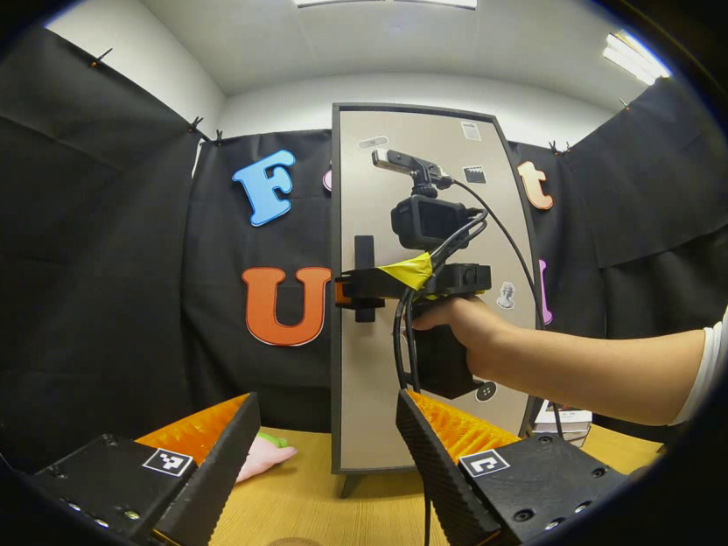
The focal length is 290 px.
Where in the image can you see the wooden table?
(366, 515)

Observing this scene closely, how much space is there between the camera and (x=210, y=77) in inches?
53.45

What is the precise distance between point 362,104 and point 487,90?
169.6 cm

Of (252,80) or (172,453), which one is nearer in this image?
(172,453)

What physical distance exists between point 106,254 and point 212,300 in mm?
405

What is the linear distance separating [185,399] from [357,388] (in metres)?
0.751

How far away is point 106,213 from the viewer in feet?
1.800

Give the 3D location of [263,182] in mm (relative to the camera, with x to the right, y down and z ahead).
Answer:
(-376, -395, 968)

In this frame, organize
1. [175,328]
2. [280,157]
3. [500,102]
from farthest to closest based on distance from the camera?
[500,102], [280,157], [175,328]

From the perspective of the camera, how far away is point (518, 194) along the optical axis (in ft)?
1.594

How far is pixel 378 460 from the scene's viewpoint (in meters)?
0.396

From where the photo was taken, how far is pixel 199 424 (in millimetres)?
93

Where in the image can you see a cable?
(426, 523)

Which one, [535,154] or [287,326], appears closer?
[287,326]

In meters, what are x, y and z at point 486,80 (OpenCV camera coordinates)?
(0.982, -1.632, 1.479)

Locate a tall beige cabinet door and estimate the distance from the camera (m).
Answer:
(373, 395), 0.414 m

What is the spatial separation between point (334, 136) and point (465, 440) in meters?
0.564

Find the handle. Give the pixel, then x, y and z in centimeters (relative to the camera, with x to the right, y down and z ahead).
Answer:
[364, 257], at (0.1, -2.8, 44.8)

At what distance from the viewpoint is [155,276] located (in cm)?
72.4

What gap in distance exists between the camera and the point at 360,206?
46.6 centimetres

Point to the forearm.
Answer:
[594,375]

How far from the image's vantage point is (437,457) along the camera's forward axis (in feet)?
0.276
